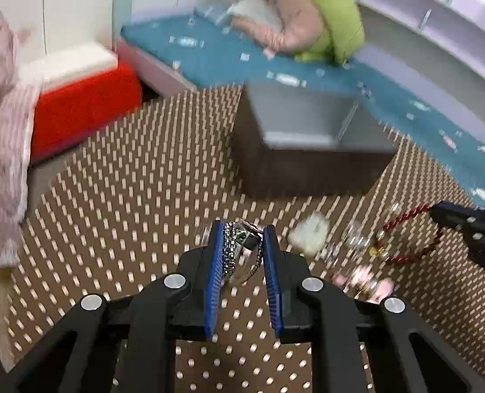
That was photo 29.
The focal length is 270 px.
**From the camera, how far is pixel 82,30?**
97 cm

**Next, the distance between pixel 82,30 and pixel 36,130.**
58 cm

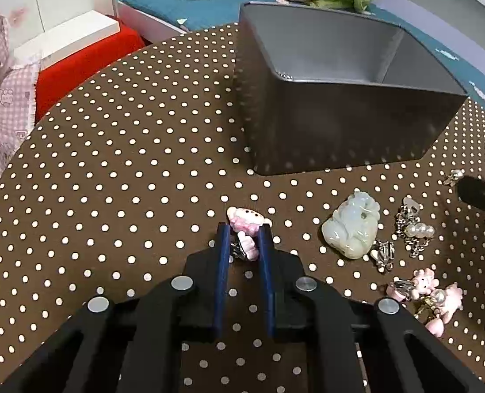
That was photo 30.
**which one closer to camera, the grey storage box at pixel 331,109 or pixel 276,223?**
the grey storage box at pixel 331,109

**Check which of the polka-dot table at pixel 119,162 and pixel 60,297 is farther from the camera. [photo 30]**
the polka-dot table at pixel 119,162

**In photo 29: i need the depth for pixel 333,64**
130 cm

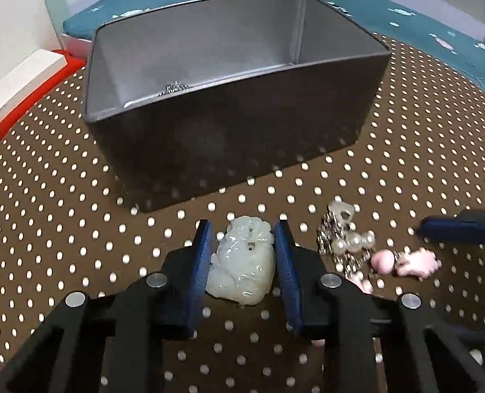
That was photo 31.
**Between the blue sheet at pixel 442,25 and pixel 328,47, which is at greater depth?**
the blue sheet at pixel 442,25

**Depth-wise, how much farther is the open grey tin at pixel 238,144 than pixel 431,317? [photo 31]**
6 cm

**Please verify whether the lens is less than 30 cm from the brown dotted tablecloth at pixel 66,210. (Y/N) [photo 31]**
Y

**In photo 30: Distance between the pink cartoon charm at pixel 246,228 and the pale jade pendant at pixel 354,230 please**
6 cm

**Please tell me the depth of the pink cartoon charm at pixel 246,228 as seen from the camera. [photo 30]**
13 cm

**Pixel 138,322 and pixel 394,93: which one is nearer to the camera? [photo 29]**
pixel 138,322

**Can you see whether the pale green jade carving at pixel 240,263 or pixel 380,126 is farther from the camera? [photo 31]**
pixel 380,126

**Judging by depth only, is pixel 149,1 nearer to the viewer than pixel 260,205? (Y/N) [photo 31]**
N

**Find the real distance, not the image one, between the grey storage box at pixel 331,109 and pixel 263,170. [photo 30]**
5 cm

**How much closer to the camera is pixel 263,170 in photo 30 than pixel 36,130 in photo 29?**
68 cm

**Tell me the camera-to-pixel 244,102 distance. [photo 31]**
10 cm

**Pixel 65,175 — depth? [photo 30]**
14 cm

